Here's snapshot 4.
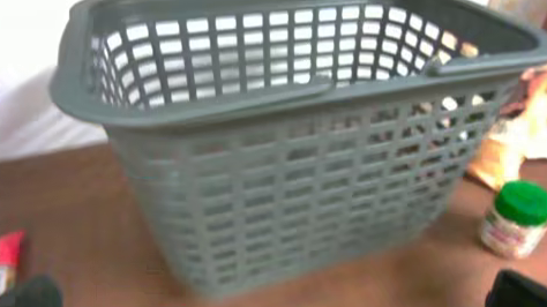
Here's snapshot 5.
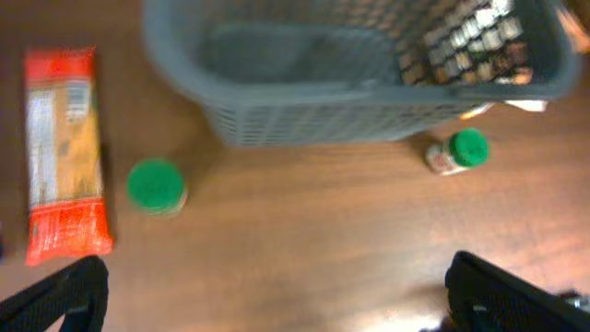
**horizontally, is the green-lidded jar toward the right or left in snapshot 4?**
right

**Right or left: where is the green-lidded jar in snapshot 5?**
left

